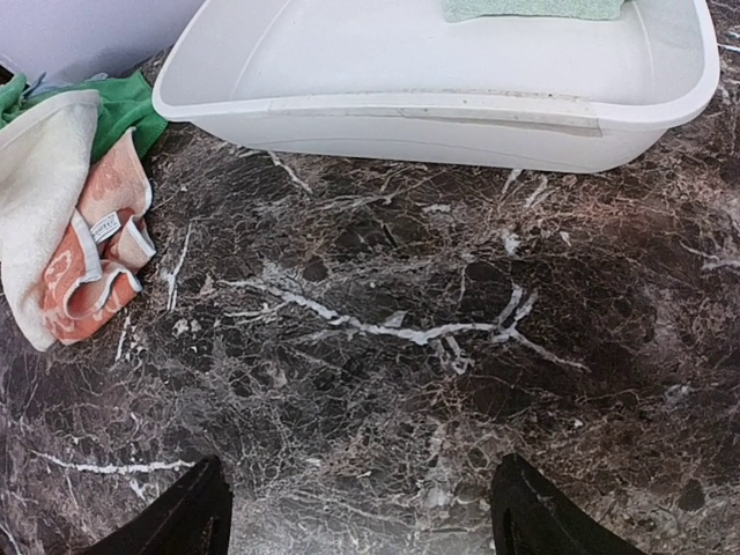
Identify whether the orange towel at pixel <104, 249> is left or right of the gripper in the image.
left
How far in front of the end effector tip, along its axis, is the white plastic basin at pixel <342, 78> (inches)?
10
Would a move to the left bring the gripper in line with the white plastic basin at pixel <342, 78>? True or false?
True
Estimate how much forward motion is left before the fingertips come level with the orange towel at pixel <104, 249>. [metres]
0.21
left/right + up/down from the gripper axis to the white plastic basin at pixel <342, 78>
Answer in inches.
1 to the left / 4 up
